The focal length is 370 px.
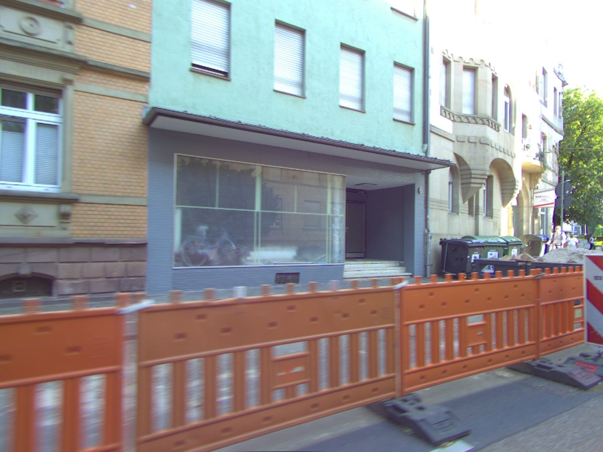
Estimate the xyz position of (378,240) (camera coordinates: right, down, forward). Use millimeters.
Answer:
(2874, 522, 13998)

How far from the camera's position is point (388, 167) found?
39.8ft

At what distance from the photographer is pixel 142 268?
793 cm

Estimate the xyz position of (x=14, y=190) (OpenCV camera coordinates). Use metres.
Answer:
(-5.34, -0.64, 6.64)

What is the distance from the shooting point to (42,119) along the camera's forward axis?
281 inches

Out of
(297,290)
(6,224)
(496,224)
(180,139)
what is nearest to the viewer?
(6,224)

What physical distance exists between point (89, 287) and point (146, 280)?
3.68 ft

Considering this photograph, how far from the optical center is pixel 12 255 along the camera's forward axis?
6.61 m

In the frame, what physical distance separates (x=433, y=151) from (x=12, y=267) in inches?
502

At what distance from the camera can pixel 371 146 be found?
10.3 m

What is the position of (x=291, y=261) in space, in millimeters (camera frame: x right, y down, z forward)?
(-291, 944, 10085)

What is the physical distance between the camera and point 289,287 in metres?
9.46

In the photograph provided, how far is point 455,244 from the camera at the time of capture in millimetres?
12682

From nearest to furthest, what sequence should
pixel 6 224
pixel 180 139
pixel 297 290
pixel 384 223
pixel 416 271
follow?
pixel 6 224 → pixel 180 139 → pixel 297 290 → pixel 416 271 → pixel 384 223

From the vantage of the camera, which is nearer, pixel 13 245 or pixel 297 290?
pixel 13 245

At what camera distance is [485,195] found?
690 inches

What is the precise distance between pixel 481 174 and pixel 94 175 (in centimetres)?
1365

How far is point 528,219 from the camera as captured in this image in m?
23.2

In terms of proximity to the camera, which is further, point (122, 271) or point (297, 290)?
point (297, 290)

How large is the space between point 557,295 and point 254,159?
6.87 metres

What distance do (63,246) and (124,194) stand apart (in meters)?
1.54

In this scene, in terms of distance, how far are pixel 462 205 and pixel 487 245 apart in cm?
242

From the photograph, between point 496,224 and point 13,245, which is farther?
point 496,224
